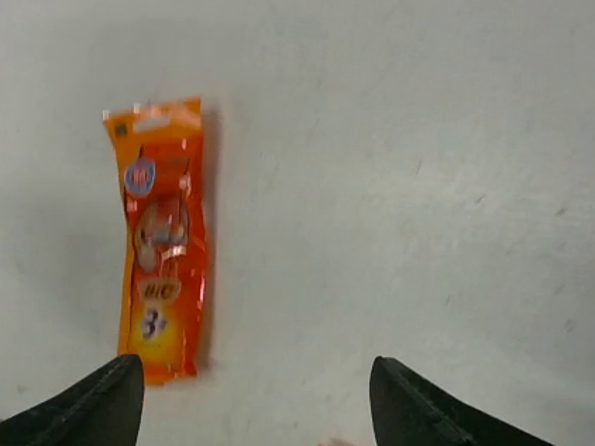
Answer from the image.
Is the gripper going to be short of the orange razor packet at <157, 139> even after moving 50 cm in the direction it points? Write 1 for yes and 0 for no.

0

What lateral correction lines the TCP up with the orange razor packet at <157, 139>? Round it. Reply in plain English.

Just about 6 cm to the left.

